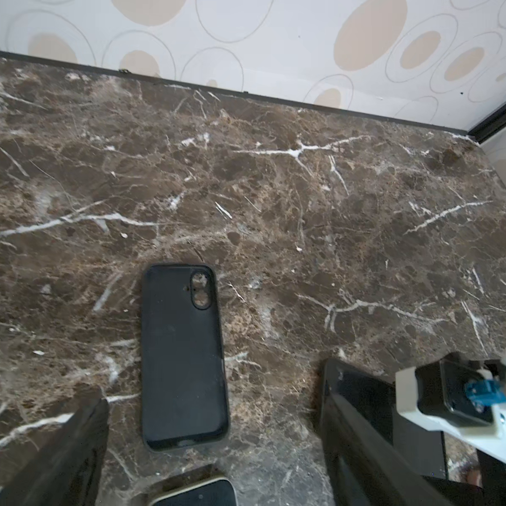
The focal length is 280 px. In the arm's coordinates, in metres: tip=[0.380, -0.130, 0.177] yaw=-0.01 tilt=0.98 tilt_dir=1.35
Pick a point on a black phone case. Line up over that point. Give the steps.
Black phone case: at (184, 391)
Going straight down, the gripper lands at: (149, 413)
Offset right in the picture ~ 0.029 m
Offset up in the picture ~ 0.016 m
Picture right, in the arm's axes = (cos(yaw), sin(yaw)) = (cos(-0.01), sin(-0.01)) = (1.000, -0.010)
Picture up, in the arm's axes = (-sin(yaw), cos(yaw)) = (0.010, 1.000)
Move = offset right * picture right + offset up * picture up = 0.029 * (1.000, -0.010) + 0.016 * (0.010, 1.000) = (0.029, 0.016) m
Goal = tip + move = (0.380, -0.130) + (0.029, 0.016) = (0.409, -0.114) m
Length of the move = sqrt(0.029**2 + 0.016**2) = 0.033 m
Already lined up (within 0.02 m)? 0.033 >= 0.02, so no
